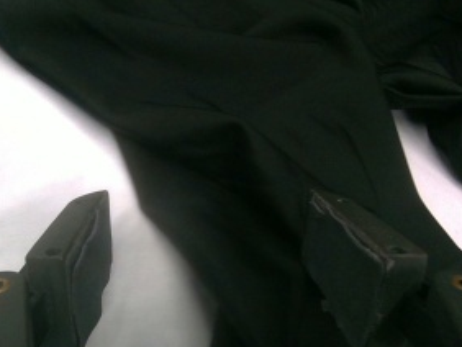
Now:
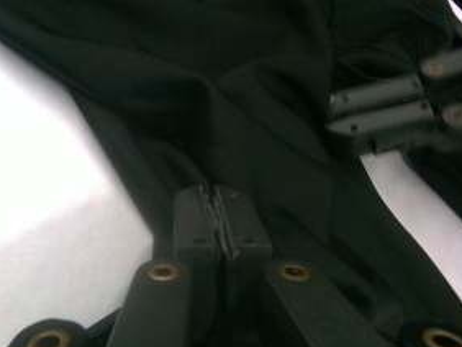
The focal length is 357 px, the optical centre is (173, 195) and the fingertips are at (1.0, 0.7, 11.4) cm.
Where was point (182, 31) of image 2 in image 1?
[224, 72]
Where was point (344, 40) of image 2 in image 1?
[378, 59]
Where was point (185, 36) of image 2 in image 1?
[227, 77]
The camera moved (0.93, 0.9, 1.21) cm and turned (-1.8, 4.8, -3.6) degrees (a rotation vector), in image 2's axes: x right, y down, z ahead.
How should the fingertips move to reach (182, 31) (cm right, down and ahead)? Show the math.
In image 1: (224, 72)
Lens distortion: small
Without the rotation = (224, 72) rotated by (1.8, -4.8, 3.6) degrees = (202, 63)
Shift in y = 63 - 31 = 32 px
Pixels from centre = 63 - 195 = -132 px
Depth = (focal length × move down - pixels from centre × move ahead) / shift = (357 × 0.9 - (-132) × 1.21) / 32 = (321.3 - (-159.72)) / 32 = 481.02 / 32 = 15.0 cm
Right of the camera = (x - centre x) × depth / focal length = (182 - 173) × 15.0 / 357 = 0.4 cm
Down from the camera = (y - centre y) × depth / focal length = (31 - 195) × 15.0 / 357 = -6.9 cm
From the fingertips = (right, down, depth) - fingertips = (0.4, -6.9, 15.0) - (1.0, 0.7, 11.4) = (-0.6, -7.6, 3.6) cm
Would closing now pinch that exact spot? no
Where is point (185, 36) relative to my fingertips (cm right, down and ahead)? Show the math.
In image 1: (227, 77)
Lens distortion: small
Without the rotation = (227, 77) rotated by (1.8, -4.8, 3.6) degrees = (205, 68)
Shift in y = 68 - 36 = 32 px
Pixels from centre = 68 - 195 = -127 px
Depth = (focal length × move down - pixels from centre × move ahead) / shift = (357 × 0.9 - (-127) × 1.21) / 32 = (321.3 - (-153.67)) / 32 = 474.97 / 32 = 14.8 cm
Right of the camera = (x - centre x) × depth / focal length = (185 - 173) × 14.8 / 357 = 0.5 cm
Down from the camera = (y - centre y) × depth / focal length = (36 - 195) × 14.8 / 357 = -6.6 cm
From the fingertips = (right, down, depth) - fingertips = (0.5, -6.6, 14.8) - (1.0, 0.7, 11.4) = (-0.5, -7.3, 3.4) cm
Would closing now pinch that exact spot? no
